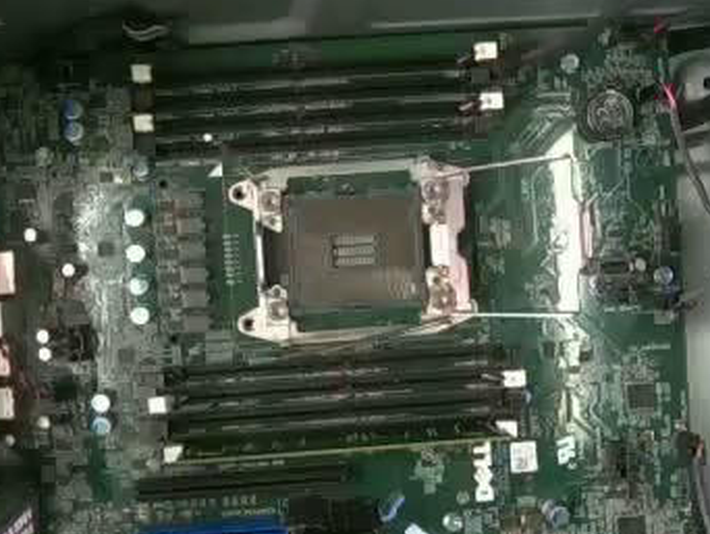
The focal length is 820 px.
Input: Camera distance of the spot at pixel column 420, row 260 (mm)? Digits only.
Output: 356
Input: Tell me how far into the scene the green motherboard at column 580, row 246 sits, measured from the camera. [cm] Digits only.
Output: 31
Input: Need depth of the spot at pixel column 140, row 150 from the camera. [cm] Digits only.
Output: 34
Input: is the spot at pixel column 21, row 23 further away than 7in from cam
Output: Yes.
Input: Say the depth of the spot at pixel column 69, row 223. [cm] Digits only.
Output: 34
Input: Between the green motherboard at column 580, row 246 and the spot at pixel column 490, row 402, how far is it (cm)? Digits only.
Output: 9
